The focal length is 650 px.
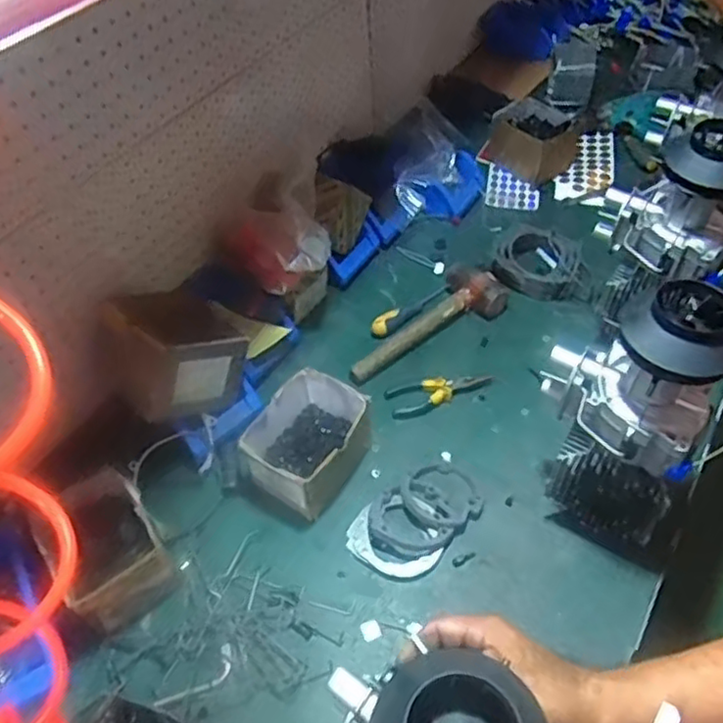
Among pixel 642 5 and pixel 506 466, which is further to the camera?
pixel 642 5

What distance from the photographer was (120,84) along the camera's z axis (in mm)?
767

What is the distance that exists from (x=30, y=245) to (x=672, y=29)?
1524 millimetres

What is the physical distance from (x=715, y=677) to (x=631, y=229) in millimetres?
567

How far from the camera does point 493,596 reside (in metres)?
0.76

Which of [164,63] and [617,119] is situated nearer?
[164,63]

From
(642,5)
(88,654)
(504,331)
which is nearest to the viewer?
(88,654)

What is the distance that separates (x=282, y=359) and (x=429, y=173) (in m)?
0.42

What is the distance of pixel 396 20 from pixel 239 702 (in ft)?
5.10

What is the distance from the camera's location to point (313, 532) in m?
0.81

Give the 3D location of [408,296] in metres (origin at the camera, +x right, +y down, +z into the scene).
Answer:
(0.076, -0.107, 1.067)

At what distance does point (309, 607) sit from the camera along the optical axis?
0.75 metres

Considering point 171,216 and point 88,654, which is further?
point 171,216

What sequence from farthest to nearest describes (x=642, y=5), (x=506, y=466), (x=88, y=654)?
(x=642, y=5) → (x=506, y=466) → (x=88, y=654)

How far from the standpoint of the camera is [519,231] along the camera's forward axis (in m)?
1.08

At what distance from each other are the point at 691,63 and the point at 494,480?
105.9cm

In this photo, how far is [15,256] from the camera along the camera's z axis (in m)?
0.74

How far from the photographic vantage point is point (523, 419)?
2.985 ft

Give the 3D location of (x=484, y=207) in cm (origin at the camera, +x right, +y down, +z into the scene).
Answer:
(22.6, -28.3, 119.7)

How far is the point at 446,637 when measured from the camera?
0.51 metres

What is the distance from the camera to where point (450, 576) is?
771 mm

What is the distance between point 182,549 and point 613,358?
1.799 feet

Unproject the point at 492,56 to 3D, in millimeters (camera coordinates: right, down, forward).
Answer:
(289, -675, 1443)
